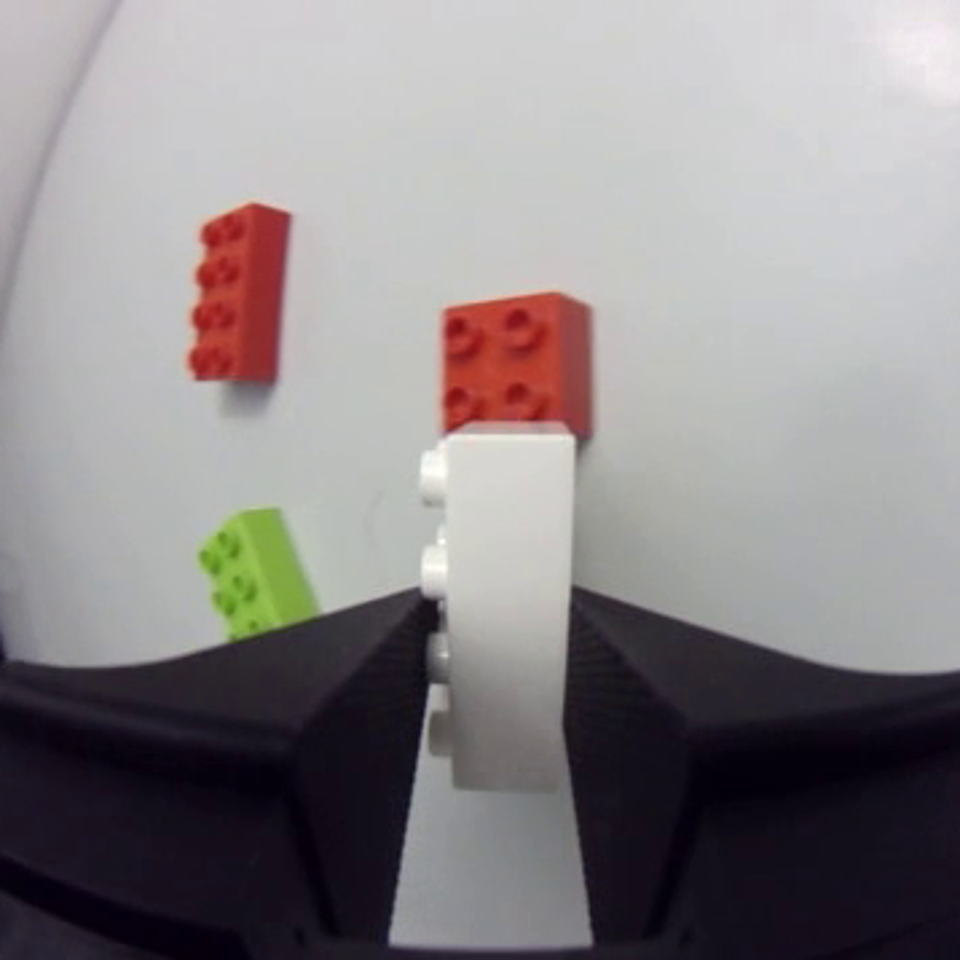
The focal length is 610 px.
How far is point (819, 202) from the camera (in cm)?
11.3
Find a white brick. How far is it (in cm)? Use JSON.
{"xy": [500, 537], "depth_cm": 9.9}
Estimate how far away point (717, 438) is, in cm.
12.8
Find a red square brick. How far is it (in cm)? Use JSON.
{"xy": [518, 360], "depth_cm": 13.3}
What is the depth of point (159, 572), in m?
0.266
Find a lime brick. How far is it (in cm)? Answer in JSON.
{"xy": [256, 569], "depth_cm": 18.7}
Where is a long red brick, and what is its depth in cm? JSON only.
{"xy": [240, 290], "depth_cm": 19.3}
